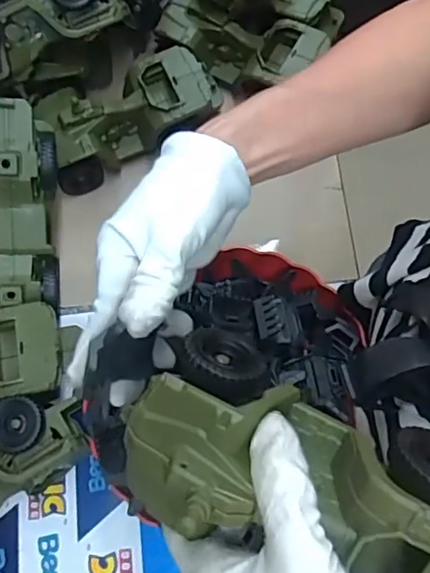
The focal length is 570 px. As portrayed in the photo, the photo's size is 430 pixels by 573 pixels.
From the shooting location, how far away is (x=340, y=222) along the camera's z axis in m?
0.556

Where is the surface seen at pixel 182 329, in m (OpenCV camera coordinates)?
(-0.020, 0.026, 0.352)

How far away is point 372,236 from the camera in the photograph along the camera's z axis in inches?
25.22

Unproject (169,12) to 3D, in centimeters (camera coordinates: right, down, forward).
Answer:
(-4.6, -27.8, 57.3)

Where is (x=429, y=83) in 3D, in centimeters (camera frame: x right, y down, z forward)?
(13.1, -12.4, 34.8)

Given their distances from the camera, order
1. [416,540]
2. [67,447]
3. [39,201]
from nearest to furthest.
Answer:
[416,540], [67,447], [39,201]

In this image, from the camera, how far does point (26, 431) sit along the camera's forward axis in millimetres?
454

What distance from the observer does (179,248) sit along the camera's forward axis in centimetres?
30.3

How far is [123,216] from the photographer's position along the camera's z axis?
322 millimetres

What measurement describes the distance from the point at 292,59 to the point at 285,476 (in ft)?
1.425

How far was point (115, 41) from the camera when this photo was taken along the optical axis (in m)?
0.629

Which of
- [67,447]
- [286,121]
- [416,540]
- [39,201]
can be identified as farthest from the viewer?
[39,201]

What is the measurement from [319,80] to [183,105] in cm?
23.1

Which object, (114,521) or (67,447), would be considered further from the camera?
(114,521)

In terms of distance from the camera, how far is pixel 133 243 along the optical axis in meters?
0.315

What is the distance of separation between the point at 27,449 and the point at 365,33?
0.387 m

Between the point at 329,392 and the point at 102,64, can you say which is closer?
the point at 329,392

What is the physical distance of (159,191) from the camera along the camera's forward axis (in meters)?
0.325

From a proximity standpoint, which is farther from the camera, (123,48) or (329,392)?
(123,48)

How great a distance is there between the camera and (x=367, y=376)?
0.347 m

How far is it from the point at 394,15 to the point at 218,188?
155 mm

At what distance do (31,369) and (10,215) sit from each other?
135mm

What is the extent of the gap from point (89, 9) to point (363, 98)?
0.297 m
